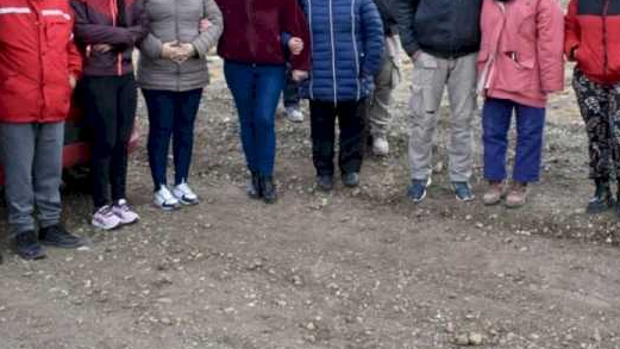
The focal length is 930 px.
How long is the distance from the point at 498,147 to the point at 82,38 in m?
2.97

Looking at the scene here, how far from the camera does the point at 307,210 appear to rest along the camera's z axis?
22.8 feet

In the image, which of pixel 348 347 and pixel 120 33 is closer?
pixel 348 347

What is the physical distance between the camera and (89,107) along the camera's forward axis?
6399 mm

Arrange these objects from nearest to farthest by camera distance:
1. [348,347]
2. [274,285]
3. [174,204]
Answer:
[348,347] → [274,285] → [174,204]

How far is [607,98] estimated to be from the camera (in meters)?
6.24

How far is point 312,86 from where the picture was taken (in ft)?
23.3

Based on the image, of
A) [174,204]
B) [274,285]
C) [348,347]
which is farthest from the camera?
[174,204]

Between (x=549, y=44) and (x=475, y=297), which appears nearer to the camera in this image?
(x=475, y=297)

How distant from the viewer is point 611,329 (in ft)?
15.6

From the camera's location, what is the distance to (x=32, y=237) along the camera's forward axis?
6232mm

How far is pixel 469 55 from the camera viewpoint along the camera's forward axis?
6.70 meters

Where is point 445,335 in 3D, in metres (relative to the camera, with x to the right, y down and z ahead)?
(0.70, 0.83, 4.79)

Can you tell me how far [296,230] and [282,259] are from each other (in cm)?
56

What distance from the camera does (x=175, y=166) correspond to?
23.6 ft

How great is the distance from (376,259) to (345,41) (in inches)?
75.4

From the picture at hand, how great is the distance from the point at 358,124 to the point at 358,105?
151mm

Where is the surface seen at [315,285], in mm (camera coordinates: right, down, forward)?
(38, 657, 5546)

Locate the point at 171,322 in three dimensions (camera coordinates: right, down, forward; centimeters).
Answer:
(-74, 79, 510)

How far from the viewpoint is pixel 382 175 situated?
7568 mm

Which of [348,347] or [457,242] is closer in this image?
[348,347]

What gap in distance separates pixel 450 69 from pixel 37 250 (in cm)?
310

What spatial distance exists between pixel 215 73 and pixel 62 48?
26.4 ft
